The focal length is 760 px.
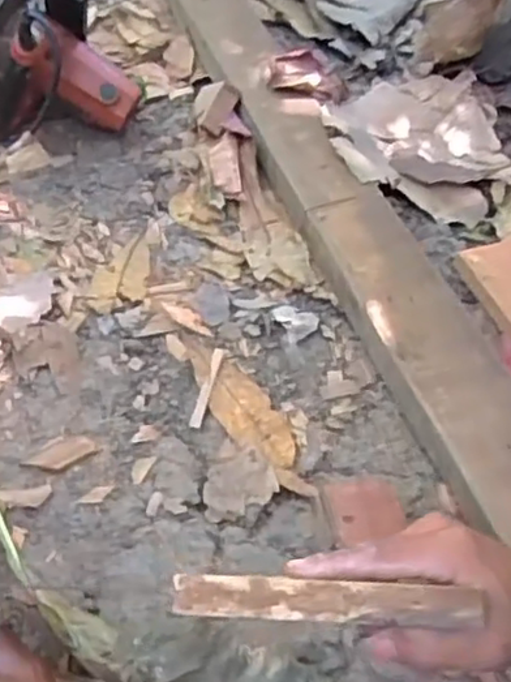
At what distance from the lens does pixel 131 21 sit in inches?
45.57

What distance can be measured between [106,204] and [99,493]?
385 millimetres

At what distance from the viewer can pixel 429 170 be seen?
1017 millimetres

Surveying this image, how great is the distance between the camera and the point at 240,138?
0.951 metres

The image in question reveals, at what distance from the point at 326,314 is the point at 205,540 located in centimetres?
29.9

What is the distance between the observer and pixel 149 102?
104.6 cm

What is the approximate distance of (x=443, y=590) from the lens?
16.12 inches

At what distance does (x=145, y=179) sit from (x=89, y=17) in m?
0.379

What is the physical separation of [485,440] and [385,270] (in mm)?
213

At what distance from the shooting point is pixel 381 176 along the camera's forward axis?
0.941m

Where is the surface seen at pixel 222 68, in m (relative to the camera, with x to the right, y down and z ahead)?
(-0.052, -0.368, 1.042)

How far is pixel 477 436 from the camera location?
27.88 inches

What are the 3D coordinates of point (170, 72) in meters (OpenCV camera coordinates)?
(-0.128, -0.382, 1.084)

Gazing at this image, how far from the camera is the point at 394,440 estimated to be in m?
0.765

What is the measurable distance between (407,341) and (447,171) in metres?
0.338

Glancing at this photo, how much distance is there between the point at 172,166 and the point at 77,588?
0.561 meters

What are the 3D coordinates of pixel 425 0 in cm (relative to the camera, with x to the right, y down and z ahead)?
(24.8, -52.5, 125.1)

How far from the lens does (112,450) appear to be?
2.264 ft
